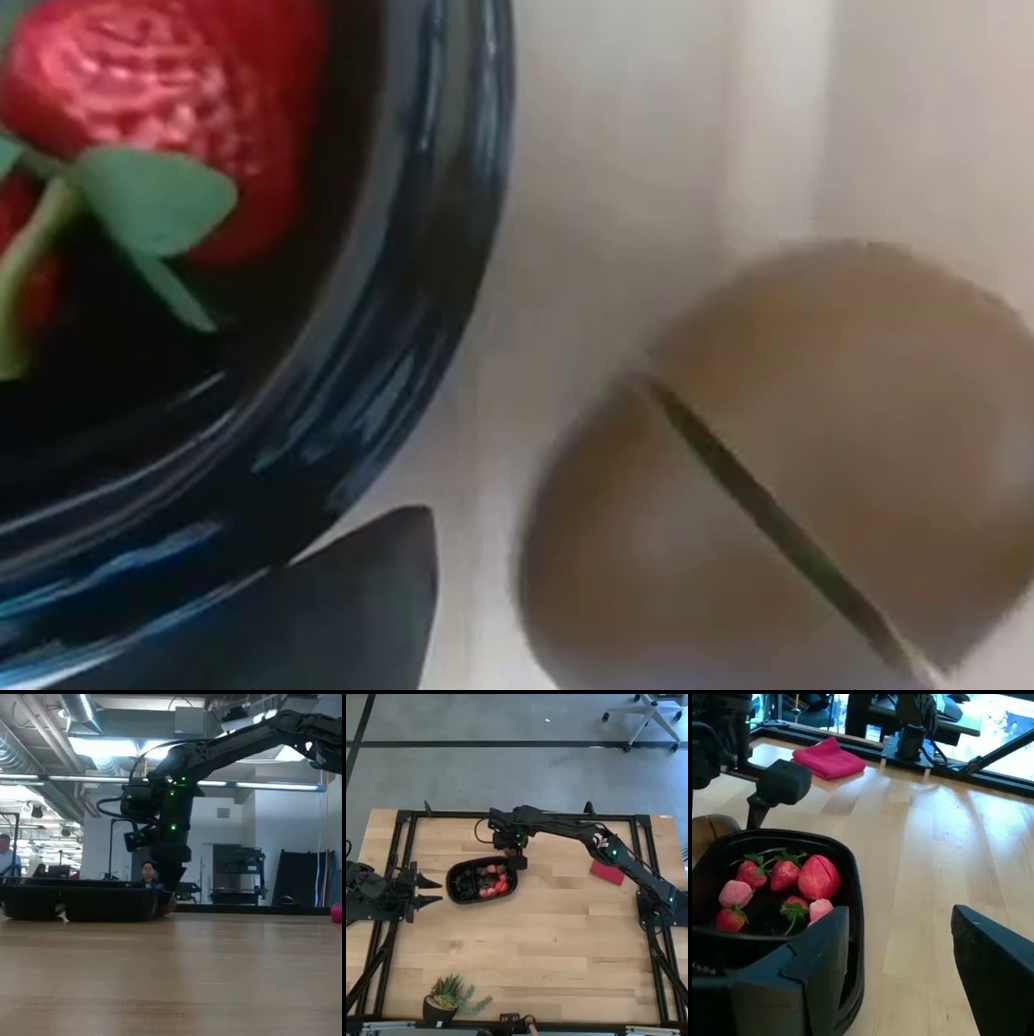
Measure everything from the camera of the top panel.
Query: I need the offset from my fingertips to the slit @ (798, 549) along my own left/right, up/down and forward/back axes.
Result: Right by 0.6 cm / up by 1.0 cm / back by 1.4 cm
